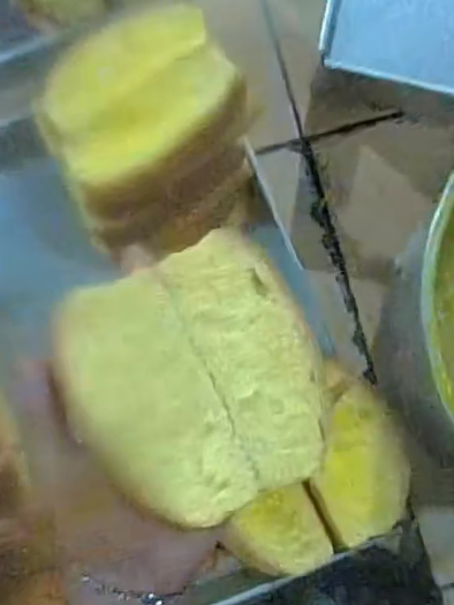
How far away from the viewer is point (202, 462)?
0.304 m

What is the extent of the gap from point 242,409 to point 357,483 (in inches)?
6.53

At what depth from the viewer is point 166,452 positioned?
303mm

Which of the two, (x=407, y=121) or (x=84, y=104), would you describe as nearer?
(x=84, y=104)

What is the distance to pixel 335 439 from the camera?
44.9cm

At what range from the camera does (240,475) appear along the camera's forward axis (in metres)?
0.306

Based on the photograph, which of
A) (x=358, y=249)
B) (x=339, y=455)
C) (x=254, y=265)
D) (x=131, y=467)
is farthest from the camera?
(x=358, y=249)

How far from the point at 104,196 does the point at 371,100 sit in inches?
10.75

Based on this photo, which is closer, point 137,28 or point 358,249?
point 137,28

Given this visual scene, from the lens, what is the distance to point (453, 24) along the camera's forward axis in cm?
63.2

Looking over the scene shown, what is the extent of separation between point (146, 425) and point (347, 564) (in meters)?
0.291

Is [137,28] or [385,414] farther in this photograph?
[137,28]

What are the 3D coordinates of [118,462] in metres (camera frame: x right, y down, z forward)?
(-0.050, 0.073, 0.299)

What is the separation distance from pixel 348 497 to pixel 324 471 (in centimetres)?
2.3

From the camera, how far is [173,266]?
0.333 meters

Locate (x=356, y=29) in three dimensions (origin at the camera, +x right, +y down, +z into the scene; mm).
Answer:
(108, -227, 607)

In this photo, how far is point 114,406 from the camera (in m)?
0.307

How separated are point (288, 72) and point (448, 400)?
351 mm

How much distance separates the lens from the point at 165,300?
1.069 feet

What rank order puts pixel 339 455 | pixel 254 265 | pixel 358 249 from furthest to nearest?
1. pixel 358 249
2. pixel 339 455
3. pixel 254 265

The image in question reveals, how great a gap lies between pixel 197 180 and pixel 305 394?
0.687 feet

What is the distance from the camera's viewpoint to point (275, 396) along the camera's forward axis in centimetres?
32.3

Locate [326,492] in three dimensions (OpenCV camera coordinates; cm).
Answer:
(6.7, 12.9, 44.6)
